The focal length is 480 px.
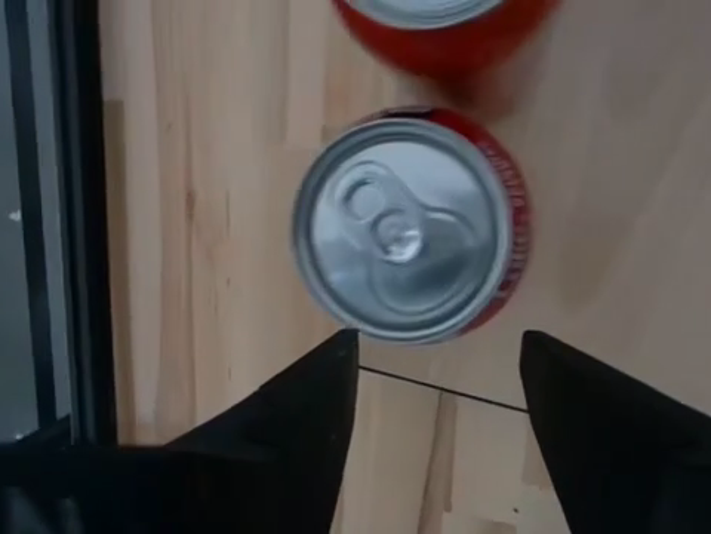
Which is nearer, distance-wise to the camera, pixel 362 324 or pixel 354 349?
pixel 354 349

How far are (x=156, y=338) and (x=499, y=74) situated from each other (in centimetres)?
28.2

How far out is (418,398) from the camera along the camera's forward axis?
0.976 ft

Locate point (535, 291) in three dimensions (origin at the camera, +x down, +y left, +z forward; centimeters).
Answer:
(1.2, -8.7, 22.4)

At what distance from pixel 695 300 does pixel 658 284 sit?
0.018 metres

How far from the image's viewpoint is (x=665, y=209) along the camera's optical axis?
7.95 inches

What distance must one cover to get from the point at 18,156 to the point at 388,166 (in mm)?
1596

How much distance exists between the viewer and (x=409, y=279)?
0.116m

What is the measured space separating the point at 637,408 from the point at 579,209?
168mm

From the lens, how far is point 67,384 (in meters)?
0.360

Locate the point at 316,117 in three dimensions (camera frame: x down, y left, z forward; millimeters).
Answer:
(-89, 23, 290)

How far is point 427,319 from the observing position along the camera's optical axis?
11.5cm

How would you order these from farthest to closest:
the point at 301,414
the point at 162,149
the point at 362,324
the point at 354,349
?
the point at 162,149 > the point at 362,324 > the point at 354,349 > the point at 301,414

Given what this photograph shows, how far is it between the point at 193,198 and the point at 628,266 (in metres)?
0.261

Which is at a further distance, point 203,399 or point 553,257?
point 203,399

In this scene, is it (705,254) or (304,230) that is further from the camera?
(705,254)

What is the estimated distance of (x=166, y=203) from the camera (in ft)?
1.085

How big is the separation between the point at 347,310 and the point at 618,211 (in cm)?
15.3

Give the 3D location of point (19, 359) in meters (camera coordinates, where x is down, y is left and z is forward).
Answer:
(0.276, 0.990, 1.508)

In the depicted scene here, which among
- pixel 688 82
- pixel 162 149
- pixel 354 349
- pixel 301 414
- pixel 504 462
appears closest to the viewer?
pixel 301 414

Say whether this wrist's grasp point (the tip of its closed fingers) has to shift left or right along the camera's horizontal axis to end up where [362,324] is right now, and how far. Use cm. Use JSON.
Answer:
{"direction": "left", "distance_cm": 1.9}

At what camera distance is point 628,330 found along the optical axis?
21.3 cm

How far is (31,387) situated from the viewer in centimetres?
151.5

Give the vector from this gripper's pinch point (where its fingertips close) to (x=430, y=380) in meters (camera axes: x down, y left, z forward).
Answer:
(0.039, -0.019, 0.140)

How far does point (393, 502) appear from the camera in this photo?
1.030 feet

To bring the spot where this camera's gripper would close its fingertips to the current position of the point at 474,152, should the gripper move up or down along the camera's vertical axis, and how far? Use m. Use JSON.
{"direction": "up", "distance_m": 0.047}

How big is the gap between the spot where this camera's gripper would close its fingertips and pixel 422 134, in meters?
0.051
